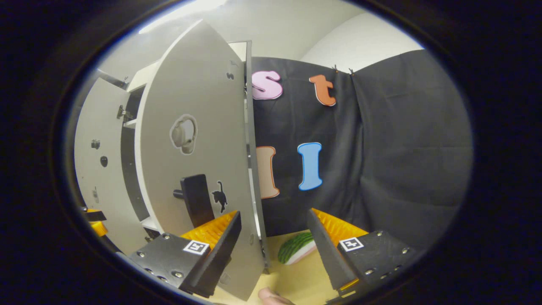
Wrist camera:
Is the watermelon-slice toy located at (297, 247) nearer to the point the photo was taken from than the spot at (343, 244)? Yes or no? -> no
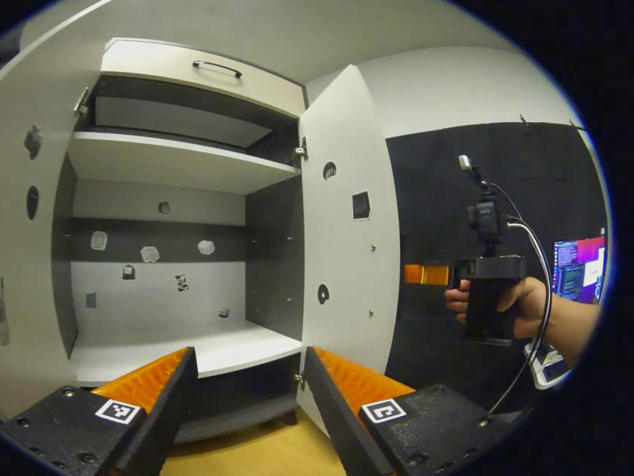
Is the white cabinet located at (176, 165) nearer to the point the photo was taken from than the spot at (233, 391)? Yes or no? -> yes
